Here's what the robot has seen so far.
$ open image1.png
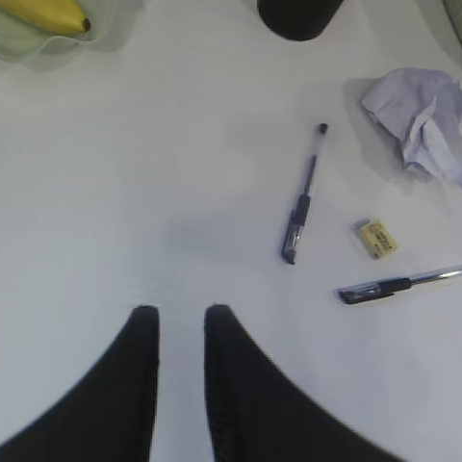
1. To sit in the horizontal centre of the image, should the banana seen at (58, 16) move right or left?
right
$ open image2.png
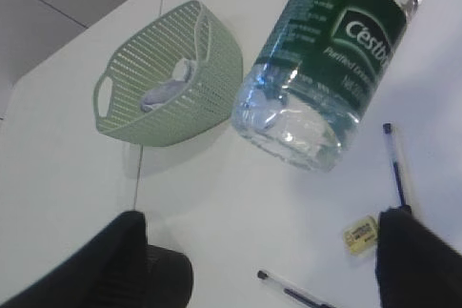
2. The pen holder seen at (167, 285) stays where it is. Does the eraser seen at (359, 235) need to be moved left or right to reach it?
left
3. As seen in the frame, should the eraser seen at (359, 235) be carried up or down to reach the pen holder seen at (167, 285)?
down
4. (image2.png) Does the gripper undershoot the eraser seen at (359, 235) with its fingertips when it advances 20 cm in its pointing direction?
yes
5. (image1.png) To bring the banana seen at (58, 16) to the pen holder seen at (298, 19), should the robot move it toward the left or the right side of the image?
right
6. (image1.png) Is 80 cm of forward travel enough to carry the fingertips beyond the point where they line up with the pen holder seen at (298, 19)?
yes
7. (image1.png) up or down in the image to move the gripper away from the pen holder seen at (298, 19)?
down
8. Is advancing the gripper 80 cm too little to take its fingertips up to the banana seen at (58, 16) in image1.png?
no
